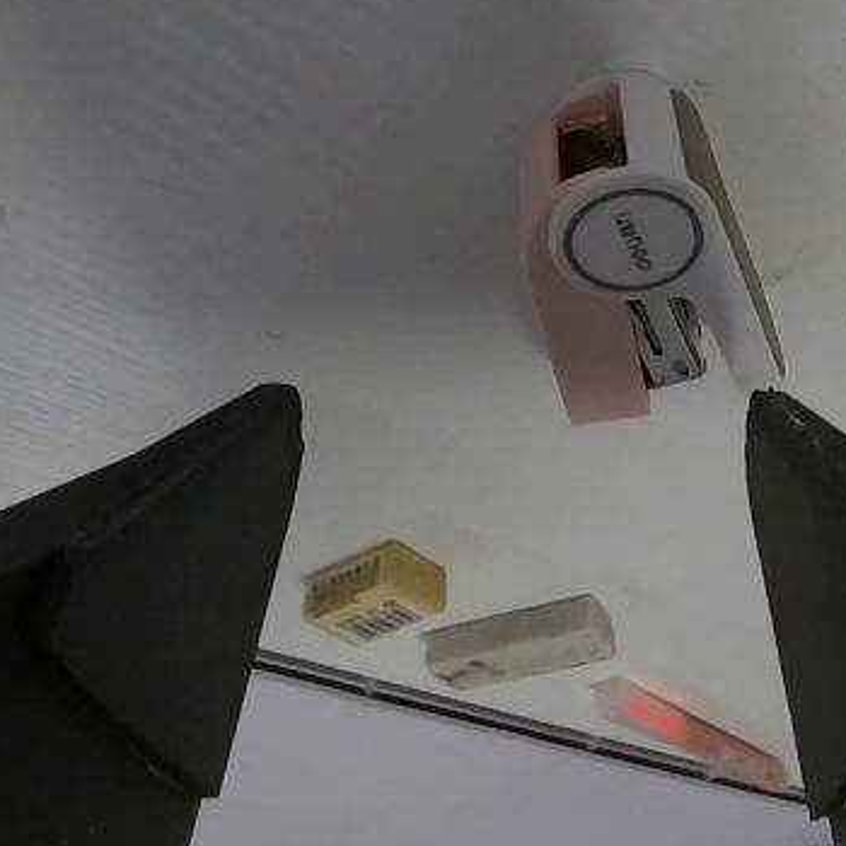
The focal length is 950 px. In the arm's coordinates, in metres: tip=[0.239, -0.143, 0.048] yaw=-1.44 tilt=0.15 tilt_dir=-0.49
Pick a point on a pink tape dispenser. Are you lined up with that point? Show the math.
Pink tape dispenser: at (632, 247)
Spot straight below the gripper: (507, 245)
Gap right in the picture ≈ 0.019 m
Gap up in the picture ≈ 0.022 m
Picture right, in the arm's axes = (cos(yaw), sin(yaw)) = (cos(-1.44), sin(-1.44)) = (0.130, -0.991)
Picture up, in the arm's axes = (-sin(yaw), cos(yaw)) = (0.991, 0.130)
Move = gap right × picture right + gap up × picture up = 0.019 × (0.130, -0.991) + 0.022 × (0.991, 0.130) = (0.024, -0.016) m
Target = tip + move = (0.239, -0.143) + (0.024, -0.016) = (0.263, -0.159) m
Length of the move = √(0.024² + (-0.016)²) = 0.029 m
Lined up (within 0.02 m)? 0.029 ≥ 0.02, so no
